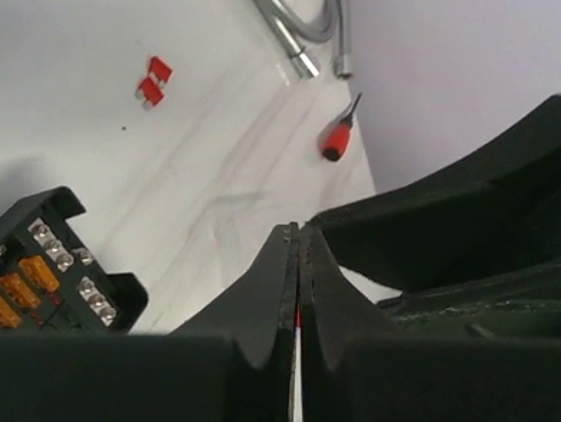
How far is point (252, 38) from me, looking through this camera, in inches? Roughly 20.8 inches.
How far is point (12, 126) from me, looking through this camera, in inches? Roughly 12.1 inches.
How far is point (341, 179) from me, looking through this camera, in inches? Roughly 25.3 inches.
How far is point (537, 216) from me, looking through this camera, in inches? Roughly 8.6 inches.
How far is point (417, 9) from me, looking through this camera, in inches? Roughly 26.3 inches.
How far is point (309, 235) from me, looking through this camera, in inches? Roughly 5.3 inches.
